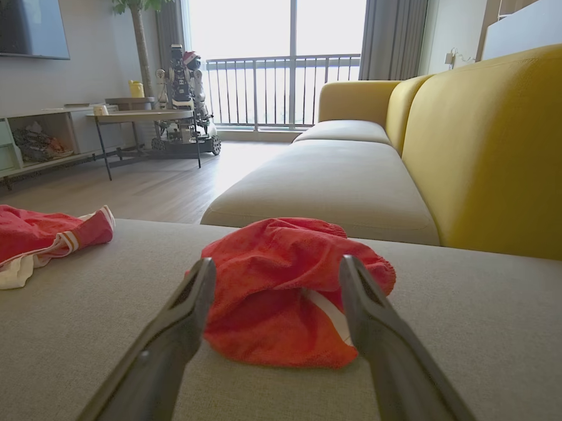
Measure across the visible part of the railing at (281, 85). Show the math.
Real span ≈ 77.6 cm
Edge pixels: (281, 57), (283, 127)
Apparent span = sqrt((283 - 281)^2 + (127 - 57)^2) = 70 px
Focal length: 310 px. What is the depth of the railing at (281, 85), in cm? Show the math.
Distance from the camera = focal length * real span / apparent span = 310 * 77.6 / 70 = 343.7 cm
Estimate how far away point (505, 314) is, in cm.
31.2
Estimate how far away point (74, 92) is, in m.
2.63
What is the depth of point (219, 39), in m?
3.64
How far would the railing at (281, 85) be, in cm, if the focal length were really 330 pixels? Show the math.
Distance from the camera = focal length * real span / apparent span = 330 * 77.6 / 70 = 365.8 cm
